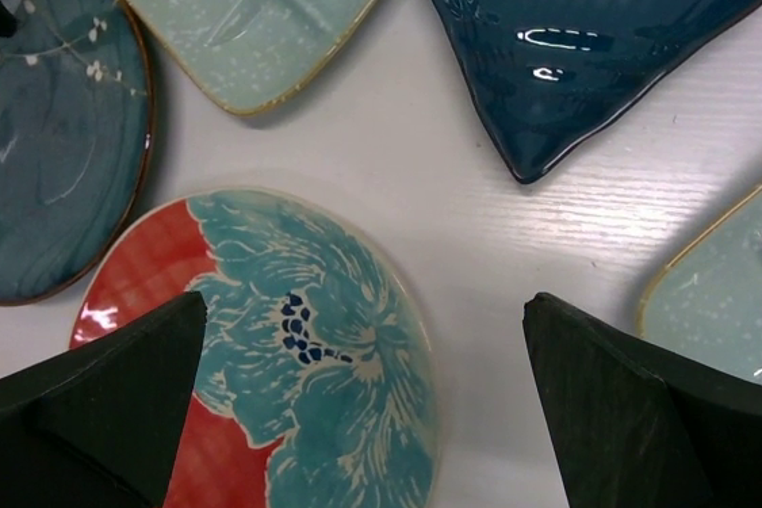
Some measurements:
[INFO] the plate at (43,111) distance from lens (cm): 34.1
[INFO] the plate at (43,111) sideways distance from gripper (cm): left: 20.9
